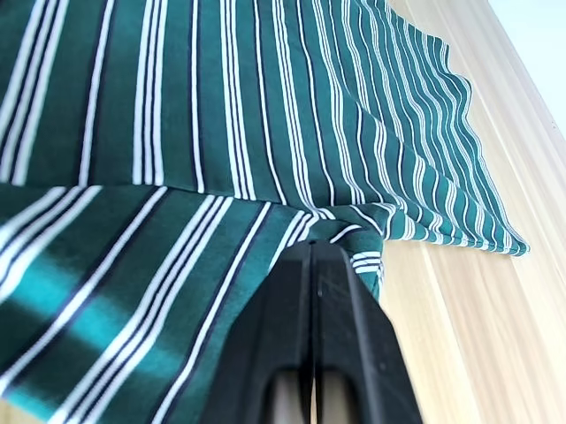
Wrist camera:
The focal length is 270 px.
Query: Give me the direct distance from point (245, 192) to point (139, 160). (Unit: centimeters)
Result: roughly 4.8 centimeters
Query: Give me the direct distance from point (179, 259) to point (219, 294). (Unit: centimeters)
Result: roughly 2.1 centimeters
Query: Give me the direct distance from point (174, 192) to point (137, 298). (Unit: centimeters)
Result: roughly 4.4 centimeters
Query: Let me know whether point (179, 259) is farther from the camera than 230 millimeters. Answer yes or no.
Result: no
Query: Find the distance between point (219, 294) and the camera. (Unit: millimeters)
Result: roughly 109 millimeters
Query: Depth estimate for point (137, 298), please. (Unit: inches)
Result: roughly 3.7 inches
